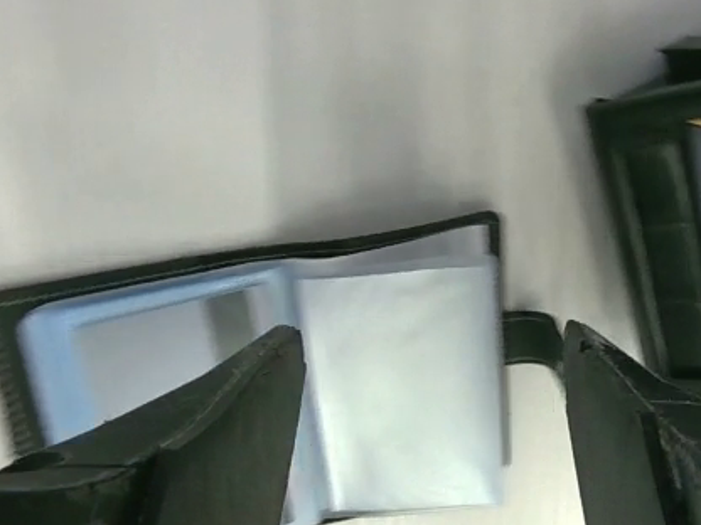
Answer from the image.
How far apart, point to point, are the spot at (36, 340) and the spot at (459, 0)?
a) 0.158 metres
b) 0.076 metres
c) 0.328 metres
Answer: a)
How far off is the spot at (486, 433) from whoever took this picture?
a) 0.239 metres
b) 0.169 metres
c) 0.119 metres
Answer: a)
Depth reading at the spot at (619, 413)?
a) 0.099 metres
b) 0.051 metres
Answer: a)
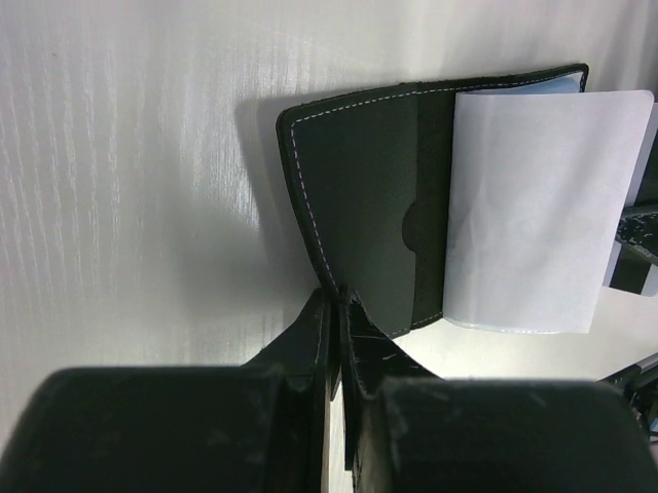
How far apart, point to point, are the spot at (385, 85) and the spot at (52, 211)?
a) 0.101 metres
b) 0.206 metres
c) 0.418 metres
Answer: a)
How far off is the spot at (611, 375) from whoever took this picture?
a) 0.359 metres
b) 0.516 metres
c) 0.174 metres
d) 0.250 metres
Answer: a)
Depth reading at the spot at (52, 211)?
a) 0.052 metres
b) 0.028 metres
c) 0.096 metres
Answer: c)
